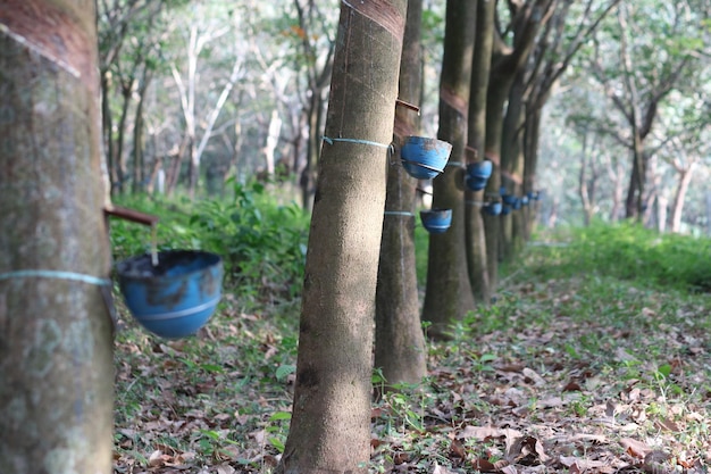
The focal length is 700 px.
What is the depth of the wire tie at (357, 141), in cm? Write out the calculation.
Opposite edges: (321, 139), (393, 146)
Physical size ≈ 32.3 cm
Size in pixels = √((393 − 321)² + (146 − 139)²) = 72 px
Depth = focal length × physical size ÷ size in pixels = 700 × 32.3 ÷ 72 = 314.0 cm
